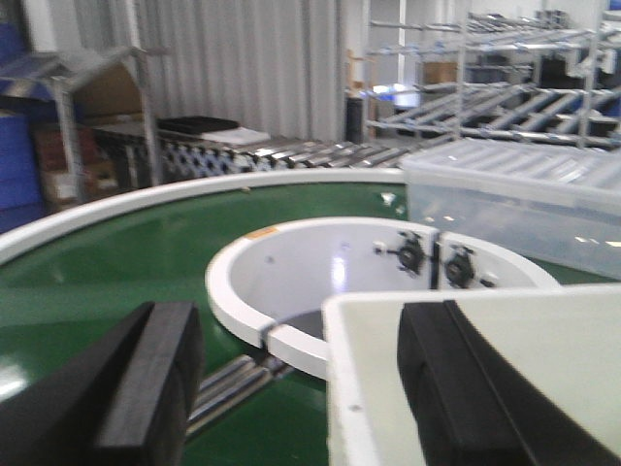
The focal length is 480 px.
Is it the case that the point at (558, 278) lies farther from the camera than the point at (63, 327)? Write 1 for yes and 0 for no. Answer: 1
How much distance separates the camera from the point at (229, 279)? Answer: about 899 millimeters
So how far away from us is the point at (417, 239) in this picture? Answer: about 1118 millimeters
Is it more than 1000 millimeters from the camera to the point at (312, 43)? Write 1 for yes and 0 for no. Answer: 1
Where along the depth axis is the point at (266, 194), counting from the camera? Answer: about 1556 millimeters
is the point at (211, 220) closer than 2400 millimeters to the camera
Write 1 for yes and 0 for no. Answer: 1
